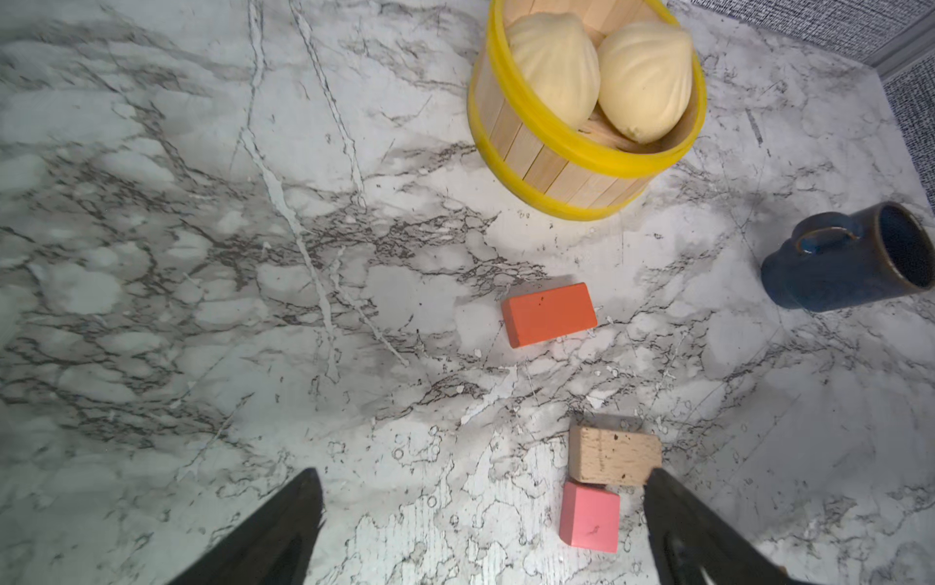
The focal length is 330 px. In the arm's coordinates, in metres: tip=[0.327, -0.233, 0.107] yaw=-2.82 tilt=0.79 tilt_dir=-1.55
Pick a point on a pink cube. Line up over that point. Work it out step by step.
Pink cube: at (589, 527)
Going straight down, the gripper lands at: (427, 446)
Gap right in the image ≈ 0.092 m
Gap up in the image ≈ -0.042 m
Image right, in the arm's axes = (cos(yaw), sin(yaw)) = (cos(-2.82), sin(-2.82)) = (-0.949, -0.316)
Image up, in the arm's axes = (-sin(yaw), cos(yaw)) = (0.316, -0.949)
Move = gap right · image right + gap up · image up = 0.092 · (-0.949, -0.316) + (-0.042) · (0.316, -0.949) = (-0.101, 0.011) m
Goal = tip + move = (0.327, -0.233) + (-0.101, 0.011) = (0.226, -0.222) m
Distance to move = √((-0.101)² + 0.011²) = 0.102 m
Already lined up (within 0.02 m)? 0.102 ≥ 0.02, so no
